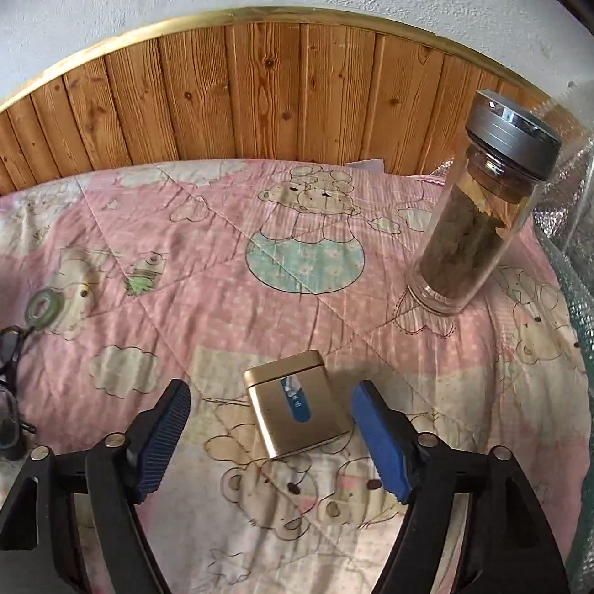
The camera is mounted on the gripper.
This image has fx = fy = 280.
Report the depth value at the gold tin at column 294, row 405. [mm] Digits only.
140
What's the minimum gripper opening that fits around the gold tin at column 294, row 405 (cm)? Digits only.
4
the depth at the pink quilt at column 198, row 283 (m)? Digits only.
0.24
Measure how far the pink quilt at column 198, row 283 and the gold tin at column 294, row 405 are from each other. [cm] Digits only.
15
